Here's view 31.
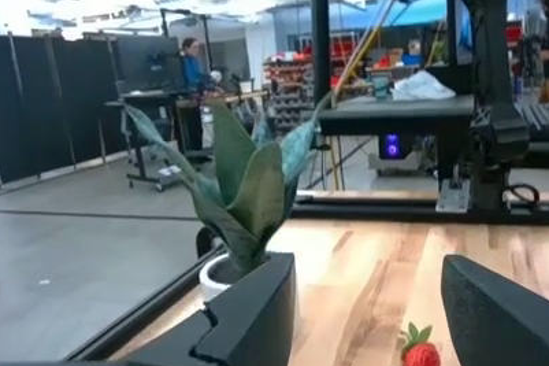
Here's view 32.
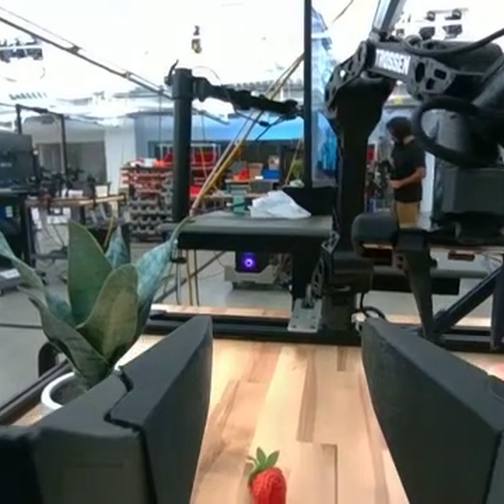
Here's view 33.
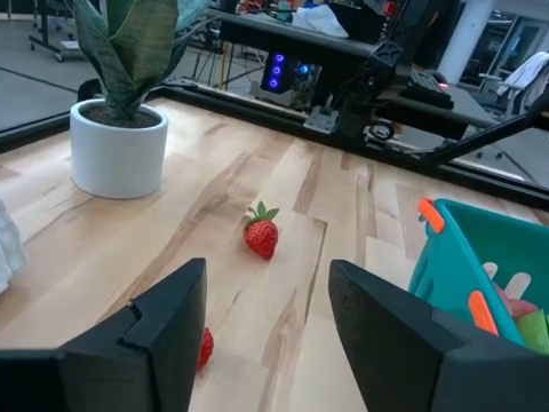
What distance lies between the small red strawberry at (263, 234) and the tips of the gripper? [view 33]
26.9 cm
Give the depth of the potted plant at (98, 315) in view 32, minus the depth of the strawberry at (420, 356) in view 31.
-6.4 cm
